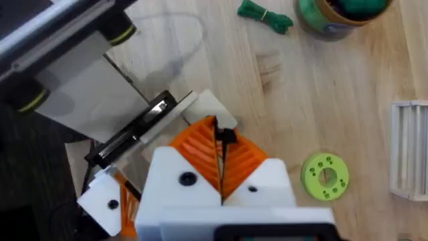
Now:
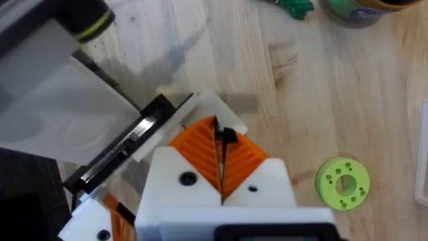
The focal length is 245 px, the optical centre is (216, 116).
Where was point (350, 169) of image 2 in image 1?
[331, 163]
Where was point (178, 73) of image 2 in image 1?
[178, 77]
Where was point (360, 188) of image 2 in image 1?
[341, 180]
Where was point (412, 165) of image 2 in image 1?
[385, 160]
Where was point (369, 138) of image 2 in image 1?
[346, 135]
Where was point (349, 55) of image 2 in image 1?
[325, 64]
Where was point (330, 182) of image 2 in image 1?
[314, 174]
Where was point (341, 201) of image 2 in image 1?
[324, 191]
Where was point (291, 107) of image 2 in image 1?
[277, 108]
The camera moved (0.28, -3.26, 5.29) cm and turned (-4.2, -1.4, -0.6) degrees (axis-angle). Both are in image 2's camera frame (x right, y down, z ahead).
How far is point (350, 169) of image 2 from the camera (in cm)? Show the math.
Same point in image 1: (331, 163)
Lens distortion: small
Without the rotation = (331, 163) rotated by (4.2, 1.4, 0.6) degrees = (337, 146)
Disparity in y = 146 − 169 = -23 px
Pixels from centre = 146 − 116 = 30 px
Depth = (focal length × move down − pixels from centre × move ahead) ÷ disparity = (245 × (-3.26) − 30 × 5.29) ÷ (-23) = (-798.7 − 158.7) ÷ (-23) = -957.4 ÷ (-23) = 41.6 cm
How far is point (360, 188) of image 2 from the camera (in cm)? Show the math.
Same point in image 1: (341, 180)
Lens distortion: small
Without the rotation = (341, 180) rotated by (4.2, 1.4, 0.6) degrees = (346, 163)
Disparity in y = 163 − 188 = -25 px
Pixels from centre = 163 − 116 = 47 px
Depth = (focal length × move down − pixels from centre × move ahead) ÷ disparity = (245 × (-3.26) − 47 × 5.29) ÷ (-25) = (-798.7 − 248.63) ÷ (-25) = -1047.33 ÷ (-25) = 41.9 cm
